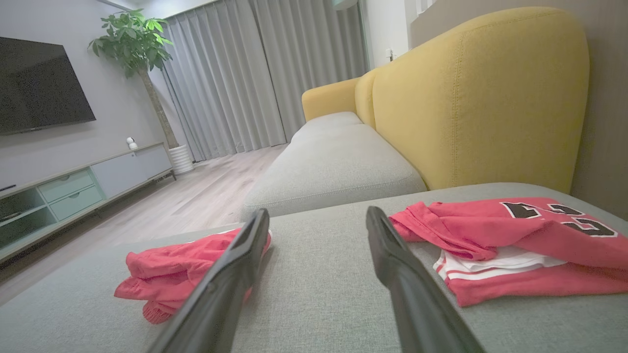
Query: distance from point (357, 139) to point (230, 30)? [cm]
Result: 341.1 centimetres.
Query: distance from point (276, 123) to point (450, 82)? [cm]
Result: 357.2 centimetres.
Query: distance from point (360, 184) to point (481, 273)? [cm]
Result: 45.4 centimetres.
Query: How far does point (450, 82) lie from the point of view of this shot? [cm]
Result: 51.8 centimetres.
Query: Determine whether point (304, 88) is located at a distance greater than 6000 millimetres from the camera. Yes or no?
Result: No.
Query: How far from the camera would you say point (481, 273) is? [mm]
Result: 232 millimetres.
